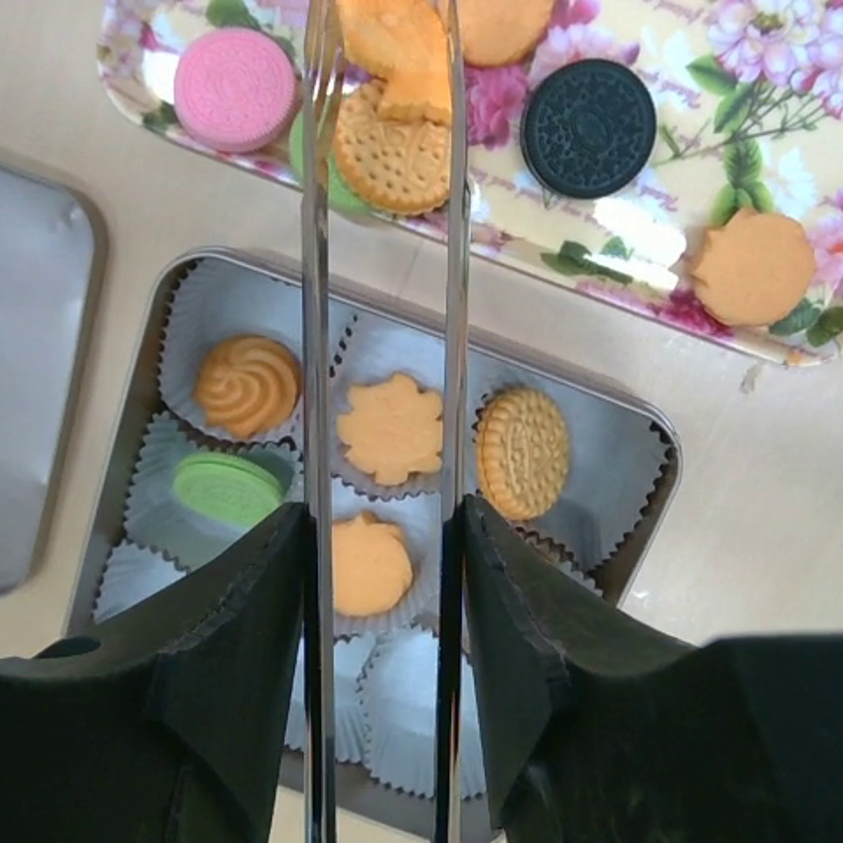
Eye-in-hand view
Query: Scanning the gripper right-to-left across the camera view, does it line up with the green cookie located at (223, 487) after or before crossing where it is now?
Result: After.
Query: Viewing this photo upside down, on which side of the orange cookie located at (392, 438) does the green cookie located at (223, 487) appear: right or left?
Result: Right.
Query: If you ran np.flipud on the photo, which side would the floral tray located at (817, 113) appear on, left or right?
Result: Right.
